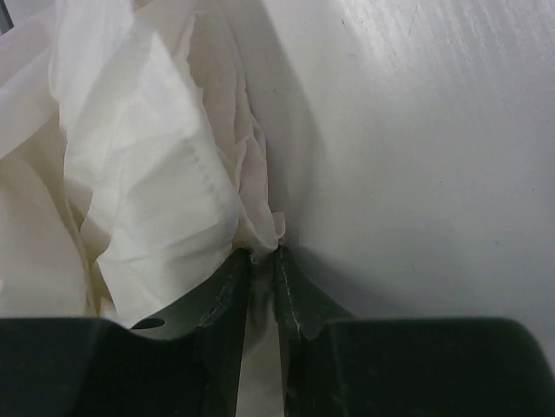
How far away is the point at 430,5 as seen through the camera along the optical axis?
0.285ft

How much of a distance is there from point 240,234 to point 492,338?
0.108m

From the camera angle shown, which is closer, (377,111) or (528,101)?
(528,101)

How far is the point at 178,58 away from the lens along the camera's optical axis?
126 millimetres

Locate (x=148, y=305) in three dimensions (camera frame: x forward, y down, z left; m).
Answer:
(0.141, 0.039, 0.051)

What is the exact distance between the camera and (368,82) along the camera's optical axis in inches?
4.03

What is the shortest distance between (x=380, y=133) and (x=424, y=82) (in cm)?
1.8

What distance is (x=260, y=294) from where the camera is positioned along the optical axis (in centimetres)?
14.5

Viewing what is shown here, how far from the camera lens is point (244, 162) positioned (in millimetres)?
141

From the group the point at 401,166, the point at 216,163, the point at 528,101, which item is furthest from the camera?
the point at 216,163

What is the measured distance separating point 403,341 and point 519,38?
0.255ft

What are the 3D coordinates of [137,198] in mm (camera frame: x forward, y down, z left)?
(132, -4, 52)

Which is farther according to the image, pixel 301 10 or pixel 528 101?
pixel 301 10

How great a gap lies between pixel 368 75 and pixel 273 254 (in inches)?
2.88

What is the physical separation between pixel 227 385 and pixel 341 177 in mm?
70

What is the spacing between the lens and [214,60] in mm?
137

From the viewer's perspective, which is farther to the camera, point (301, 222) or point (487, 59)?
point (301, 222)

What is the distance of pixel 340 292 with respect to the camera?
131 mm

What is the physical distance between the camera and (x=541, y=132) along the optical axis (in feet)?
0.258

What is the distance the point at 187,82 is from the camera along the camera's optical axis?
12.4cm

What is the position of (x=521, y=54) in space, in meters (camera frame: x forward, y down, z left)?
(0.078, -0.033, -0.053)

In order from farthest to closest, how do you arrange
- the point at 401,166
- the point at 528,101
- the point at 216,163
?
1. the point at 216,163
2. the point at 401,166
3. the point at 528,101
